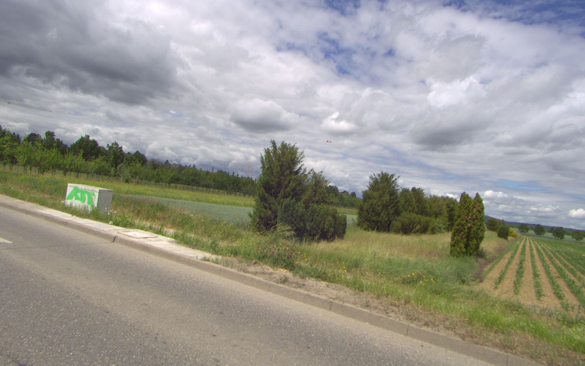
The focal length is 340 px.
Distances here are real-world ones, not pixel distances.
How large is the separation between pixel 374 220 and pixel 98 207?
75.6ft

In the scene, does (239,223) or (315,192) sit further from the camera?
(315,192)

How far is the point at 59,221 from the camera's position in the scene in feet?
27.3

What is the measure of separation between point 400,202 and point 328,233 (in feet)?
59.4

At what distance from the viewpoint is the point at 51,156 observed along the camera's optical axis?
170 feet

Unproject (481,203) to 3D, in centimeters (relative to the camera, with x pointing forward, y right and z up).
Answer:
(2015, 1116, -116)

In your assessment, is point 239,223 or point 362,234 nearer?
point 239,223

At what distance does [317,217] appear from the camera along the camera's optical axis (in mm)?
18850

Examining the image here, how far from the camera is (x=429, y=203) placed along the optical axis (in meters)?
47.8

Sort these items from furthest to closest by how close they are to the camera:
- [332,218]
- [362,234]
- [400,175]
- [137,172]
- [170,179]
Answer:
[170,179] → [137,172] → [400,175] → [362,234] → [332,218]

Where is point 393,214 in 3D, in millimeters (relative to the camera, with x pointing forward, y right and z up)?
(33550, 9988, -3012)

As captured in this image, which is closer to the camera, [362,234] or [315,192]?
[315,192]

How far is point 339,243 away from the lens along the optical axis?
1815 cm

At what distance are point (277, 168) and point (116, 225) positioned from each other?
425 inches

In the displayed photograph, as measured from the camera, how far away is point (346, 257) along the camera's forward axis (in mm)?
13227

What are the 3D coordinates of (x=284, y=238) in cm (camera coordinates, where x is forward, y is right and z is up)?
(1674, -37, -262)

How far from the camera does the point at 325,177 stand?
22968 millimetres

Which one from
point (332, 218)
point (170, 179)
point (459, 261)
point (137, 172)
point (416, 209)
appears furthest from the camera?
point (170, 179)

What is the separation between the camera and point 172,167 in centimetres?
7235

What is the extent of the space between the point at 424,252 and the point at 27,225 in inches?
732

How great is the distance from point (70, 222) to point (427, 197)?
4094 cm

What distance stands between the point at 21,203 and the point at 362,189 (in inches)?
962

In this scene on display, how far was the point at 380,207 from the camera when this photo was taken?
99.6ft
